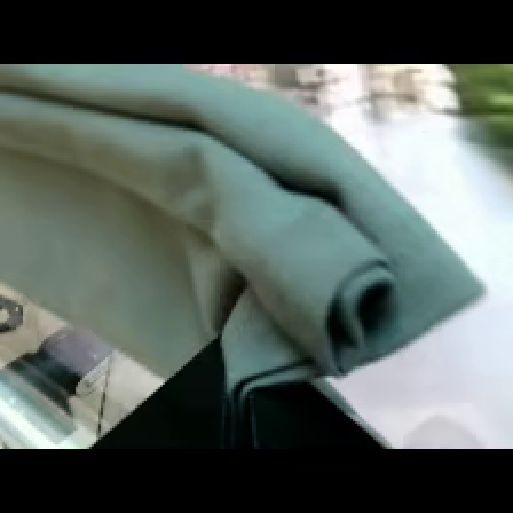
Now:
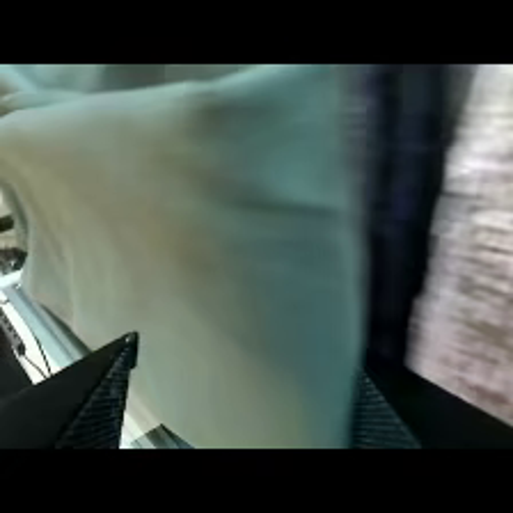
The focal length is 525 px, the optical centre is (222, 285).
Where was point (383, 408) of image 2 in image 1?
on the gripper
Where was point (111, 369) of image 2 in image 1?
on the gripper
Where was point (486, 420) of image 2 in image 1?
on the gripper
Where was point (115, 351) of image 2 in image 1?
on the gripper
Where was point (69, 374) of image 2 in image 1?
on the gripper
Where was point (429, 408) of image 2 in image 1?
on the gripper
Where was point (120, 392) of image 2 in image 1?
on the gripper
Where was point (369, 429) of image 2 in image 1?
on the gripper
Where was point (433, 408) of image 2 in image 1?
on the gripper
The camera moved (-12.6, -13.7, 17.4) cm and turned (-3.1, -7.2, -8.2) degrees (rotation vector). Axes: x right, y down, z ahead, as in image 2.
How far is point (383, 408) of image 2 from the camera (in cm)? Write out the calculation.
In image 1: it moves with the camera, so can't triangulate
Depth ≈ 12.8 cm
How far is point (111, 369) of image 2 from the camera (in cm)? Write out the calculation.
In image 1: it moves with the camera, so can't triangulate
Depth ≈ 13.8 cm
